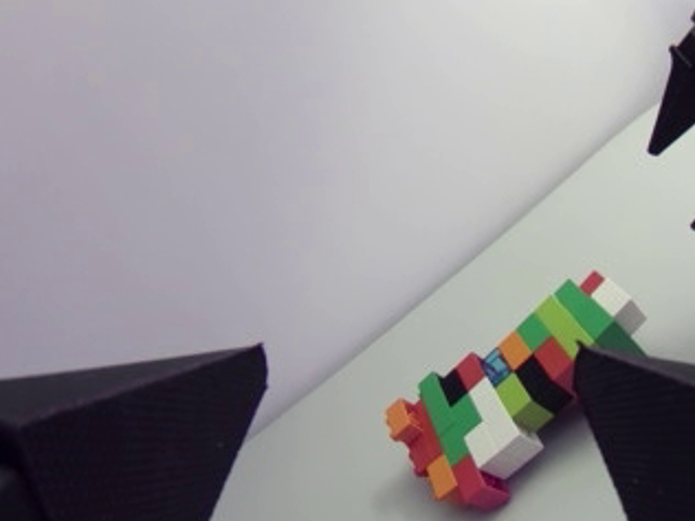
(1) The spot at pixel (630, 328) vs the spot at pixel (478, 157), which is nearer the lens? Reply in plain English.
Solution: Measured from the camera, the closer of the spot at pixel (630, 328) and the spot at pixel (478, 157) is the spot at pixel (630, 328).
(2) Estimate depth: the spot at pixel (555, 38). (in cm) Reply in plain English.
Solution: The range from the camera to the spot at pixel (555, 38) is 77.3 centimetres.
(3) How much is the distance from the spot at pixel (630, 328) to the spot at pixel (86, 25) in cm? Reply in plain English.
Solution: The distance of the spot at pixel (630, 328) from the spot at pixel (86, 25) is about 75.3 centimetres.
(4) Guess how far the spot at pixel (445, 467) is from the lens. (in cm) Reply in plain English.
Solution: From where the picture was taken, the spot at pixel (445, 467) is about 33.2 centimetres away.
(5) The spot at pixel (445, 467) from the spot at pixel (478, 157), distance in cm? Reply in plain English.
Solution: The spot at pixel (478, 157) lies at a distance from the spot at pixel (445, 467) of about 54.9 centimetres.
